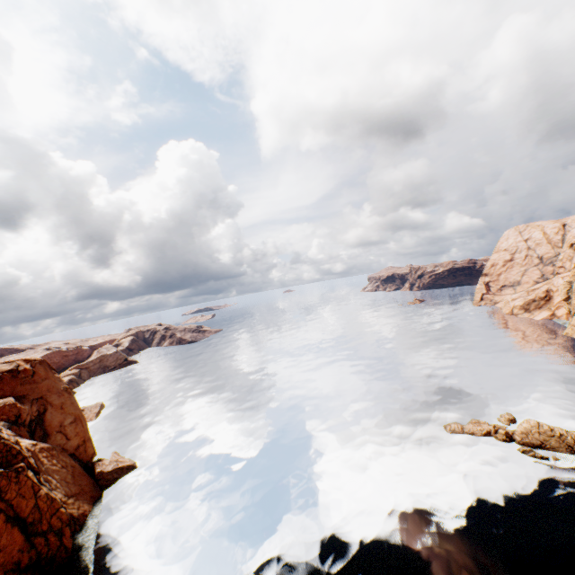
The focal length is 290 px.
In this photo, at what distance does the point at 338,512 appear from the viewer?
97.9ft

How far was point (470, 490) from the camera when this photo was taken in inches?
1168

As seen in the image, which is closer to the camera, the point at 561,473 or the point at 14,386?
the point at 561,473

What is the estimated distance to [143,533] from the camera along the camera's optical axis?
3167cm

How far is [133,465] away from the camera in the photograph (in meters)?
44.0

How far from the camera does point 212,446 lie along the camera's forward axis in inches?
1833

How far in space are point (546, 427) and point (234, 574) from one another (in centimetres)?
3685

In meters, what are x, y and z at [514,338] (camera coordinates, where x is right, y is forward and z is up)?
(55.19, 69.94, -12.35)

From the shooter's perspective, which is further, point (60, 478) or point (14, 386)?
point (14, 386)

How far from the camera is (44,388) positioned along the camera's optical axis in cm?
4619

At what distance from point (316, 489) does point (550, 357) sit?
54.2m

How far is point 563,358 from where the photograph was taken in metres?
54.6

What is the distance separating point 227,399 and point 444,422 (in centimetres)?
4294

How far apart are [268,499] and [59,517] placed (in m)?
21.8

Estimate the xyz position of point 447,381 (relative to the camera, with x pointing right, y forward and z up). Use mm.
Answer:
(30157, 54062, -17655)

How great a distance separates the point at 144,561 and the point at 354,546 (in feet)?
67.5

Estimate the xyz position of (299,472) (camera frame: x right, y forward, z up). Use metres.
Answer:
(1.56, 36.88, -23.68)

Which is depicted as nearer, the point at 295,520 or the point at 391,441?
the point at 295,520

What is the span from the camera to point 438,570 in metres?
22.9

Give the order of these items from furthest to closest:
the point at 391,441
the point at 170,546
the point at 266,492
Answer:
the point at 391,441 > the point at 266,492 > the point at 170,546

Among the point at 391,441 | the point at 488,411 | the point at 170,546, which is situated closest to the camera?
the point at 170,546

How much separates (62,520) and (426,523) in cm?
3689

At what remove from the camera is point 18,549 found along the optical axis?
25.4m
